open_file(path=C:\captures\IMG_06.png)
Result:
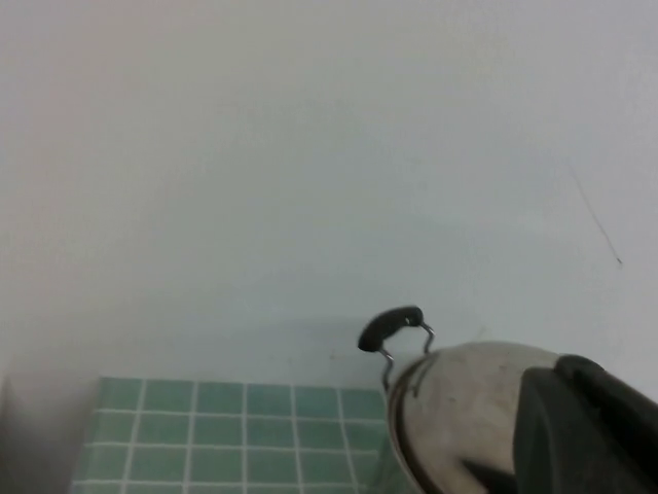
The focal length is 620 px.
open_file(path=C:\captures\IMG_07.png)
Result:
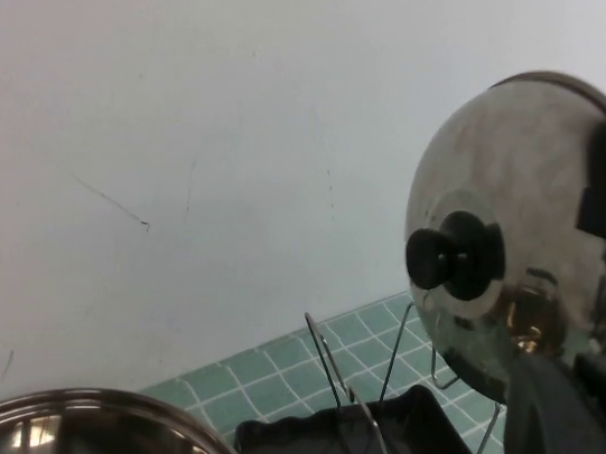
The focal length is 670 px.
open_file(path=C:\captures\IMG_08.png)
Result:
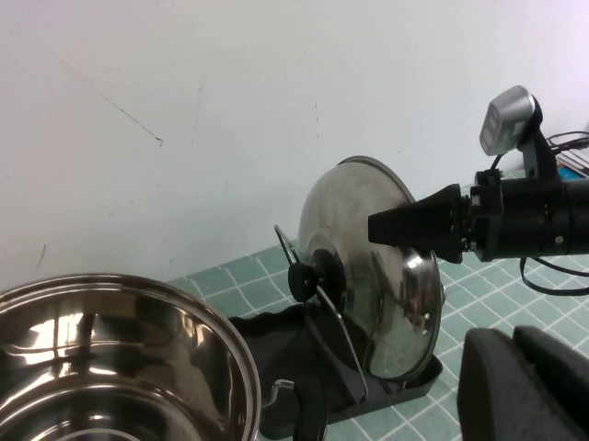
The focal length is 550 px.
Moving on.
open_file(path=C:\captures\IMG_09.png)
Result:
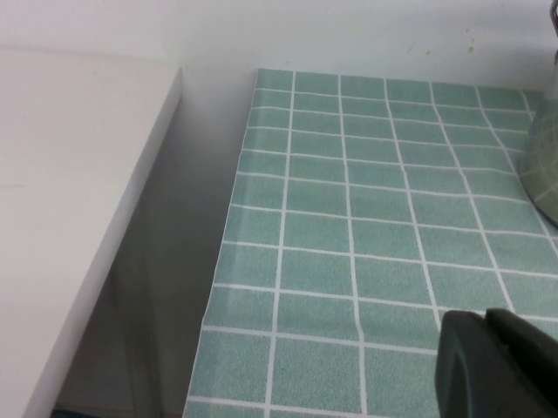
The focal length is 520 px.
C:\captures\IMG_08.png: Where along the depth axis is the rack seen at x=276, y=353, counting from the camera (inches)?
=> 23.7in
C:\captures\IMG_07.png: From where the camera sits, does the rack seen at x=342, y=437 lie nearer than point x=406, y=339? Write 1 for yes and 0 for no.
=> 1
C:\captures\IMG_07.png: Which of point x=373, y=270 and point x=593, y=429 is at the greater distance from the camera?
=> point x=373, y=270
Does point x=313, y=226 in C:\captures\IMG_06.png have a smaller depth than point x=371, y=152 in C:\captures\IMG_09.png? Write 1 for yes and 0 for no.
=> 0
